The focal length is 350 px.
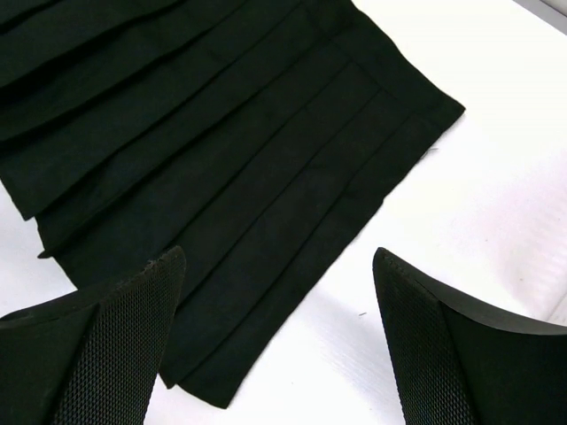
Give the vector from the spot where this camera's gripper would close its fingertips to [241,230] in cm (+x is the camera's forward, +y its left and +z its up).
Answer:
(19.2, 4.3, -0.1)

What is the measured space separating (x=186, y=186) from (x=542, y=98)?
37.3cm

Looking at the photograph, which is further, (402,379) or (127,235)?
(127,235)

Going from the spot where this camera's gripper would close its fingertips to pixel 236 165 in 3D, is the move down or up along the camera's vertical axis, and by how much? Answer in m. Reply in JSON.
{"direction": "up", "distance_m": 0.064}

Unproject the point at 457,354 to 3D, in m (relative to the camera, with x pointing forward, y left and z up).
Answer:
(0.072, -0.035, -0.030)

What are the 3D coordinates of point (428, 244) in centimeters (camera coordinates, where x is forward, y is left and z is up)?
(34.7, -13.7, -3.5)

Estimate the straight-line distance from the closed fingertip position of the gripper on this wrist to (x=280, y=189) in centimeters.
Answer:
20.1

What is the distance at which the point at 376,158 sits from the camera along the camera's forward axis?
34.9 cm

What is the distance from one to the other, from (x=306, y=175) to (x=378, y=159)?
75 millimetres

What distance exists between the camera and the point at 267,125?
352 mm

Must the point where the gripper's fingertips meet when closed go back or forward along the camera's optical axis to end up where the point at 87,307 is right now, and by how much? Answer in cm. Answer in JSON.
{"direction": "back", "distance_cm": 6.8}

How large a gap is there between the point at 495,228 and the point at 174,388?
14.13 inches

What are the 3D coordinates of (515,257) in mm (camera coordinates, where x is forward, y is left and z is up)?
(344, -223, -47)

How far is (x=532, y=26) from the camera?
357 mm

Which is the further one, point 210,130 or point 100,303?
point 210,130

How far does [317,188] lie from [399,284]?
24.0 cm

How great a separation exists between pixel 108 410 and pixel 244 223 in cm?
25.7

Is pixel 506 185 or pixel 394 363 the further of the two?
pixel 506 185

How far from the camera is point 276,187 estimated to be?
0.346 metres

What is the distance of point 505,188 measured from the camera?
0.348 m

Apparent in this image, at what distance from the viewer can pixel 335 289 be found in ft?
1.138

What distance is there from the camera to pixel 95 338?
8.1 cm

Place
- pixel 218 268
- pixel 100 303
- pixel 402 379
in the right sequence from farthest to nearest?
pixel 218 268 → pixel 402 379 → pixel 100 303

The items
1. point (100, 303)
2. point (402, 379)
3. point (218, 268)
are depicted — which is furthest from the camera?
point (218, 268)

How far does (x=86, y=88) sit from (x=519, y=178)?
0.451 m

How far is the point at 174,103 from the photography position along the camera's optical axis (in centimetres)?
35.3

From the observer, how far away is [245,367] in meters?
0.338
